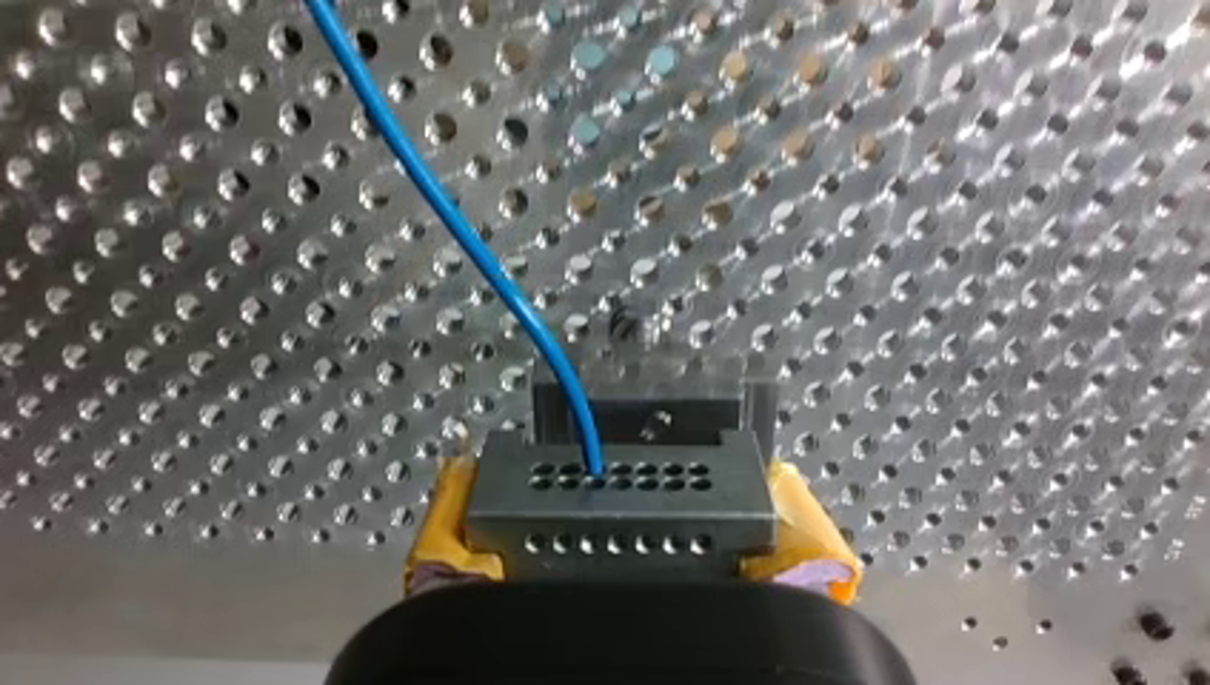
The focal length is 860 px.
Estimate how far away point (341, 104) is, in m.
0.24
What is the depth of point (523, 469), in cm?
12.3
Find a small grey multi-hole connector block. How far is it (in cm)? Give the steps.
Location: (660, 520)
Opposite edges: (472, 506), (771, 503)
Span in pixels = √((771 − 472)² + (506 − 503)²) = 299 px
Physical span ≈ 4.0 cm
Distance from the camera = focal length × physical span / span in pixels = 860 × 4.0 / 299 = 11.5 cm
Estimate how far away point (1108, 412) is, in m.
0.29
